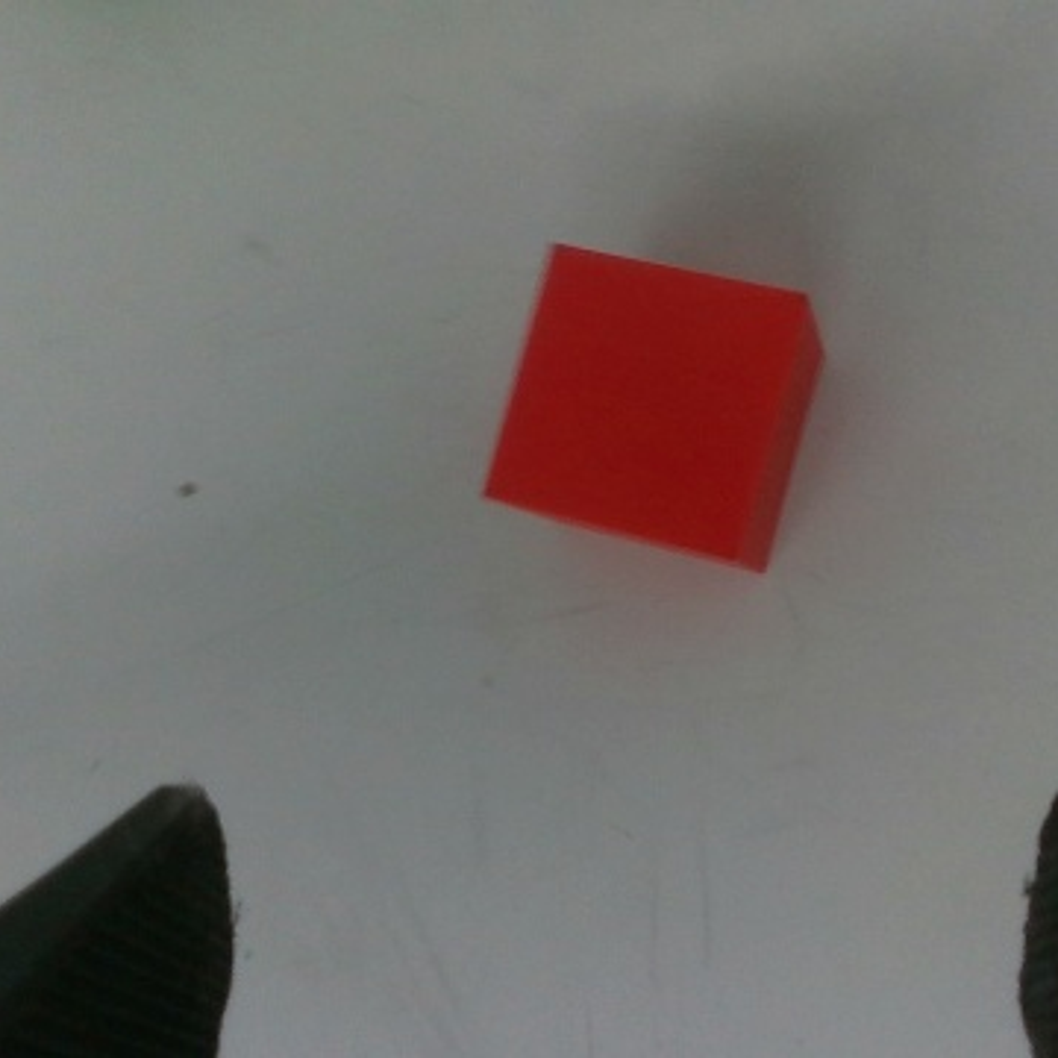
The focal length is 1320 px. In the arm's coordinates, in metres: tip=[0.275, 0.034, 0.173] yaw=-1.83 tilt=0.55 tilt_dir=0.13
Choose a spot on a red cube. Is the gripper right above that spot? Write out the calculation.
Red cube: pixel (668, 351)
Going straight down, the gripper lands at: (762, 809)
Gap right in the image ≈ -0.009 m
Gap up in the image ≈ 0.080 m
Image right, in the arm's axes = (cos(yaw), sin(yaw)) = (cos(-1.83), sin(-1.83)) = (-0.256, -0.967)
Image up, in the arm's axes = (-sin(yaw), cos(yaw)) = (0.967, -0.256)
Move = gap right × image right + gap up × image up = -0.009 × (-0.256, -0.967) + 0.080 × (0.967, -0.256) = (0.080, -0.012) m
Target = tip + move = (0.275, 0.034) + (0.080, -0.012) = (0.355, 0.022) m
Length of the move = √(0.080² + (-0.012)²) = 0.081 m
Lined up (within 0.02 m)? 0.081 ≥ 0.02, so no
